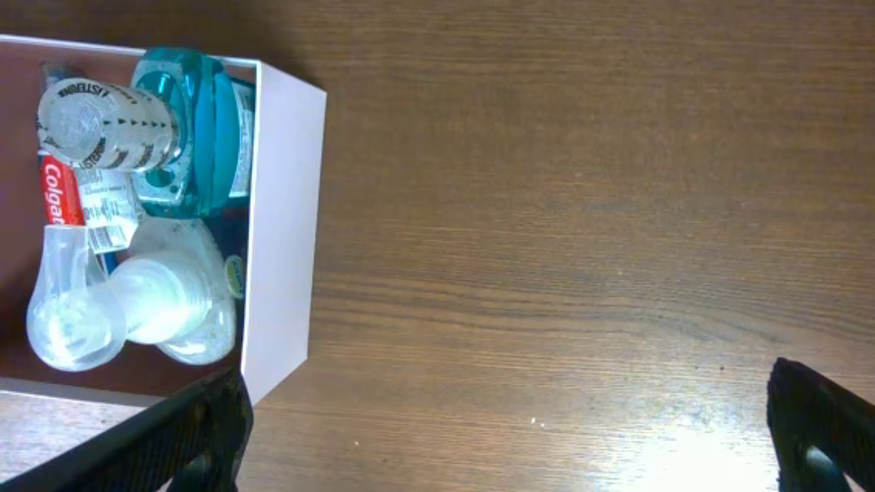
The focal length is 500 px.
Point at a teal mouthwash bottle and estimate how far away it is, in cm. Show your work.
Pixel: (163, 129)
Endpoints: (37, 125), (252, 137)
Size in pixels = sqrt((252 - 37)^2 + (137 - 125)^2) = 215 px
Actual size ≈ 8.8 cm
Depth = focal length * actual size / size in pixels = 500 * 8.8 / 215 = 20.5 cm
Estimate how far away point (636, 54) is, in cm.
33.6
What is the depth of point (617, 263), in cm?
34.6
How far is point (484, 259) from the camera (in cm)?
35.0
